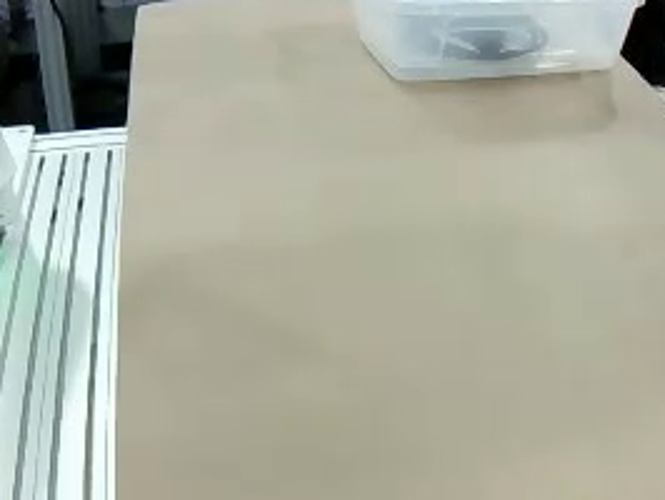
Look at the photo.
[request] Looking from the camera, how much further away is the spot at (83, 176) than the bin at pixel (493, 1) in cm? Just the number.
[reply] 17.8
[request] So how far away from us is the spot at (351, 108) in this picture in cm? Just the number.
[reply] 92.6
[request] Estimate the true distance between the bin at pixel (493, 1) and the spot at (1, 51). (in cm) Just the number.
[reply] 205.4
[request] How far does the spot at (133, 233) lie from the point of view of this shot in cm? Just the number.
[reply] 74.3
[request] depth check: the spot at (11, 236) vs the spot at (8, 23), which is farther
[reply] spot at (8, 23)
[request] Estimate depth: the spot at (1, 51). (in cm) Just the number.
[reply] 257.9
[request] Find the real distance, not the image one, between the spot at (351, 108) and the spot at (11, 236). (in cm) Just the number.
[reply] 41.3
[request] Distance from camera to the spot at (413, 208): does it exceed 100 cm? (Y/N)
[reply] N
